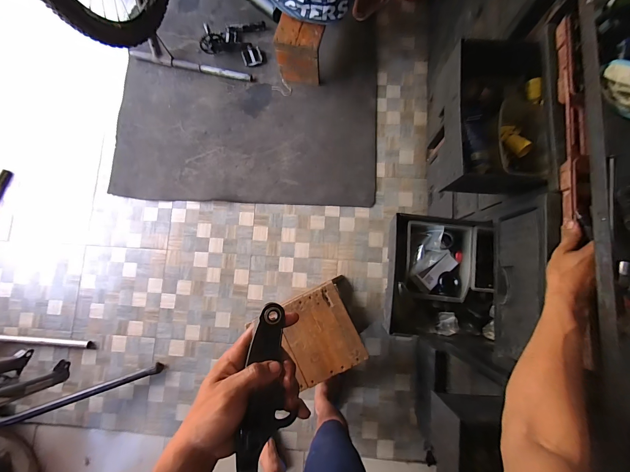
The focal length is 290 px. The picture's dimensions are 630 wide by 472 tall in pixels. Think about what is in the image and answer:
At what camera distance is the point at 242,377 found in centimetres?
28.7

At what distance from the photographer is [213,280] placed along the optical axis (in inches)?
51.45

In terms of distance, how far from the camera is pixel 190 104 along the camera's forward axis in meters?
1.41

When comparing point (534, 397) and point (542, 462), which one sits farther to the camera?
point (534, 397)

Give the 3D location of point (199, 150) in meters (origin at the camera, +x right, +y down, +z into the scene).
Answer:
(-0.558, -0.413, 1.393)

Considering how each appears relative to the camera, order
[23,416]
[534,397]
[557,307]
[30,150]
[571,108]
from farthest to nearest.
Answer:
[30,150]
[23,416]
[571,108]
[557,307]
[534,397]

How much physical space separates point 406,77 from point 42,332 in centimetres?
206.5

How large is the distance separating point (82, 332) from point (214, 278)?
2.101 ft

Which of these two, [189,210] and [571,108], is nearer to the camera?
[571,108]

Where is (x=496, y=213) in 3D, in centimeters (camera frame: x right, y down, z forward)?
(45.4, -5.5, 72.2)

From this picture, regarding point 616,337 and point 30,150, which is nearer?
point 616,337

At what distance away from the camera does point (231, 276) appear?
51.75 inches

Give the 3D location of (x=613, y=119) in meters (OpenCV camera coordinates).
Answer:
(0.484, -0.189, 0.468)

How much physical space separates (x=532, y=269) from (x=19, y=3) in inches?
103.27

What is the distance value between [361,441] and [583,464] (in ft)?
3.48

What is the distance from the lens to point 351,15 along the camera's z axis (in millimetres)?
1418

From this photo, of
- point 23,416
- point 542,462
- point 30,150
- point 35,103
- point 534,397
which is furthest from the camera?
point 35,103

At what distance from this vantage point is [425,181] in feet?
4.33

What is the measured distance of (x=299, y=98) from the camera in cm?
140.3

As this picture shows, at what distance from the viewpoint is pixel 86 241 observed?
4.469 ft

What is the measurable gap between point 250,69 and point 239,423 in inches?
60.40

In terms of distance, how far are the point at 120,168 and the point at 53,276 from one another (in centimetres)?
59.0

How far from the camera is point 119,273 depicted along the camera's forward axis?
1346mm
